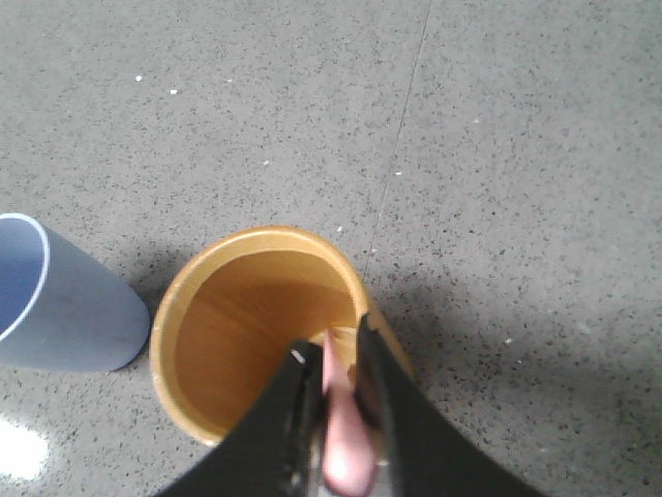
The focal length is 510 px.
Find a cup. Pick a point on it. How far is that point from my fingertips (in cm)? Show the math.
Where the fingertips would meet: pixel (340, 376), depth ≈ 11.7 cm
Cup: pixel (267, 287), depth ≈ 22.8 cm
Ahead = object depth − fingertip depth = 22.8 − 11.7 = 11.1 cm
Right of the fingertips ≈ -3.0 cm
Down from the fingertips ≈ -0.9 cm
Total distance = √(ahead² + right² + down²) = √(11.1² + (-3.0)² + (-0.9)²) = 11.5 cm
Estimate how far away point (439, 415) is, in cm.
7.9
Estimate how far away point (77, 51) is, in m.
0.511
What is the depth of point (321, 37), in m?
0.420
